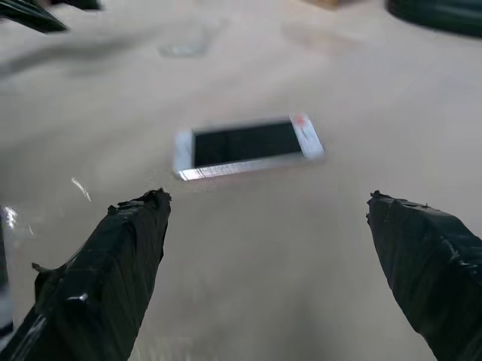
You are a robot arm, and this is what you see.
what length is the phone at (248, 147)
I make the phone at (248, 147) about 12.2 centimeters.
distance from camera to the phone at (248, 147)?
The camera is 24.7 centimeters from the phone at (248, 147).
